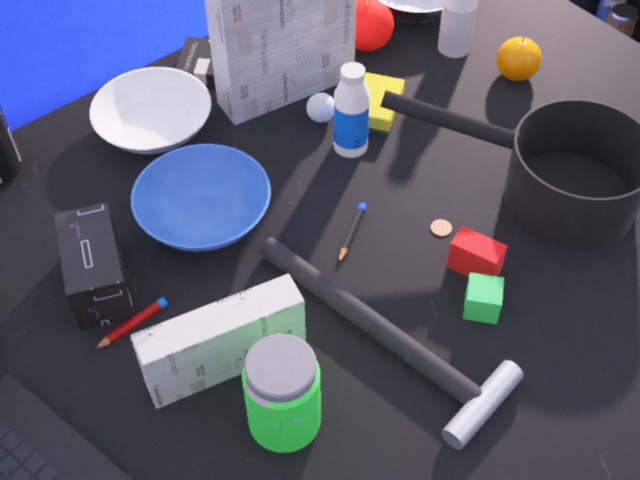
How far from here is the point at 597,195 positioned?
3.639 feet

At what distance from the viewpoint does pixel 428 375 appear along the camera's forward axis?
93.4 cm

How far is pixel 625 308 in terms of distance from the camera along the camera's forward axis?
1.005m

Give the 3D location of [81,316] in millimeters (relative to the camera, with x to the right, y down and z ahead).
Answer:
(-266, 85, 969)

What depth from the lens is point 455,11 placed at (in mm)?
1225

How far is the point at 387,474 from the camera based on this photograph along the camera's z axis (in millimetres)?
879

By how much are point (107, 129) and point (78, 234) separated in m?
0.230

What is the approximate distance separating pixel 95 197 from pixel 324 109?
32.4 centimetres

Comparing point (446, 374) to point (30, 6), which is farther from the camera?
point (30, 6)

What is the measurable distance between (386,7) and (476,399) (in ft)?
2.050

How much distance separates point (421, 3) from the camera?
4.475 ft

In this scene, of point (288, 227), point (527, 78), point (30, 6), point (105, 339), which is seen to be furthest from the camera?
point (30, 6)

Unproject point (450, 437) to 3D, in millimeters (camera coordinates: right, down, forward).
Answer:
(133, 202, 887)

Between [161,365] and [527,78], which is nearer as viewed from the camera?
[161,365]

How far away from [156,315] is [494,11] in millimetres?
732

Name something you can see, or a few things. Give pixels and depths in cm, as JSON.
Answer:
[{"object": "box", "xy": [215, 339], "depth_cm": 88.0}, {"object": "pencil", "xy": [352, 230], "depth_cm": 106.8}]

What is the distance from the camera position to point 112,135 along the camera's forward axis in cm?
116.4

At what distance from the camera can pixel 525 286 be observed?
1025 mm
